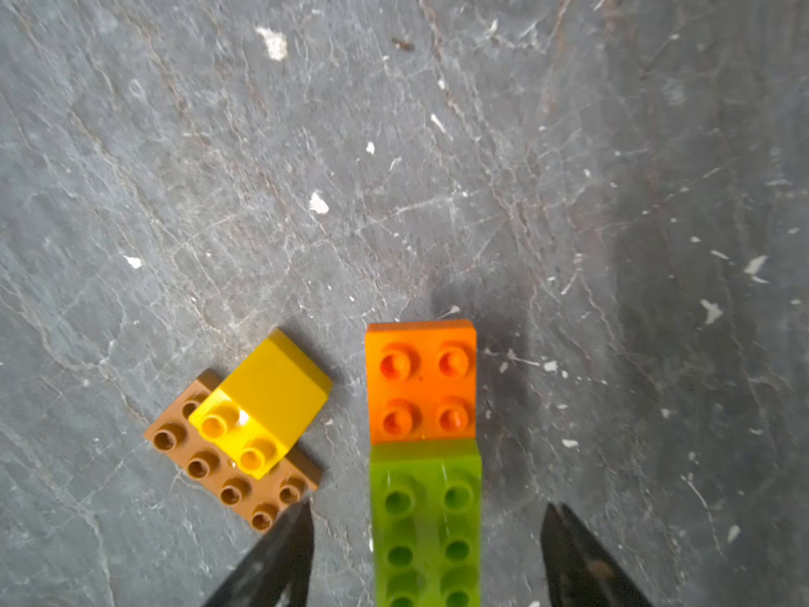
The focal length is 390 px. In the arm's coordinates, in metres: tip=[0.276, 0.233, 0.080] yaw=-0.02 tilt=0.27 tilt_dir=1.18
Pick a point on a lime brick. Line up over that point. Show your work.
Lime brick: pixel (425, 476)
Going straight down, the gripper lands at: (432, 494)
Error right in the picture ≈ -0.001 m
Error up in the picture ≈ 0.005 m
Picture right, in the arm's axes = (cos(yaw), sin(yaw)) = (cos(-0.02), sin(-0.02)) = (1.000, -0.020)
Picture up, in the arm's axes = (-sin(yaw), cos(yaw)) = (0.020, 1.000)
Move = error right × picture right + error up × picture up = -0.001 × (1.000, -0.020) + 0.005 × (0.020, 1.000) = (-0.001, 0.005) m
Target = tip + move = (0.276, 0.233) + (-0.001, 0.005) = (0.275, 0.238) m
Length of the move = √((-0.001)² + 0.005²) = 0.005 m
Lined up already (within 0.02 m)? 0.005 < 0.02, so yes
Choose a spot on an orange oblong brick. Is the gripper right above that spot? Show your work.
Orange oblong brick: pixel (421, 357)
Going straight down, the gripper lands at: (432, 494)
Error right in the picture ≈ -0.002 m
Error up in the picture ≈ 0.033 m
Picture right, in the arm's axes = (cos(yaw), sin(yaw)) = (cos(-0.02), sin(-0.02)) = (1.000, -0.020)
Picture up, in the arm's axes = (-sin(yaw), cos(yaw)) = (0.020, 1.000)
Move = error right × picture right + error up × picture up = -0.002 × (1.000, -0.020) + 0.033 × (0.020, 1.000) = (-0.001, 0.033) m
Target = tip + move = (0.276, 0.233) + (-0.001, 0.033) = (0.275, 0.266) m
Length of the move = √((-0.001)² + 0.033²) = 0.033 m
Lined up (within 0.02 m)? 0.033 ≥ 0.02, so no
